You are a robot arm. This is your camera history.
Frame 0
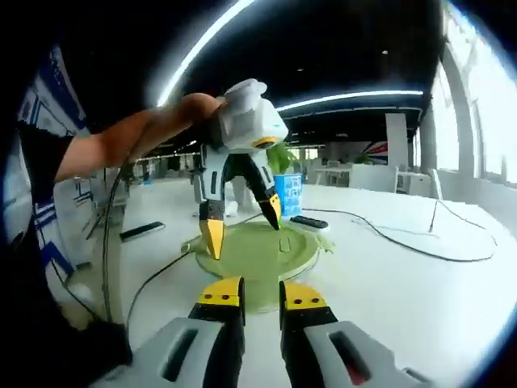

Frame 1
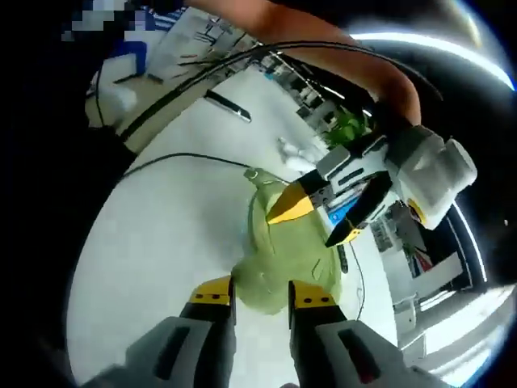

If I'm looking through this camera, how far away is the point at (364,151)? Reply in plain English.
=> It's roughly 0.4 ft from the lens.
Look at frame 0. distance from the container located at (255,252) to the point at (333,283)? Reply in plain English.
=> They're about 0.4 ft apart.
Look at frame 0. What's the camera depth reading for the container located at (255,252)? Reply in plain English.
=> It's roughly 0.7 ft from the lens.
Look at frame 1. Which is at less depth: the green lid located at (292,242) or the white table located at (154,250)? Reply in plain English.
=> The white table is the nearer one.
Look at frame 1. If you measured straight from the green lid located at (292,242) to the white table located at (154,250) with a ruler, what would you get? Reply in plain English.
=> Roughly 0.5 ft.
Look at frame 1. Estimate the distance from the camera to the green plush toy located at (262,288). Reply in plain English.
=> The camera is 0.4 ft from the green plush toy located at (262,288).
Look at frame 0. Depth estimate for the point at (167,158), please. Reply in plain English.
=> Approximately 15.6 ft.
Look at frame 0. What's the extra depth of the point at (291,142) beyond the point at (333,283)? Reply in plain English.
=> by 19.2 ft
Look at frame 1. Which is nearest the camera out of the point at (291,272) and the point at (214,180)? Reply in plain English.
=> Pretty sure it's the point at (291,272).
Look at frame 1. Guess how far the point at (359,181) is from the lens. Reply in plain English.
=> About 0.5 ft.
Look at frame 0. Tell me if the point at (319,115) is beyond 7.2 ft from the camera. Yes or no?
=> Yes
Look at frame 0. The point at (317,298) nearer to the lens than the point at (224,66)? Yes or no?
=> Yes
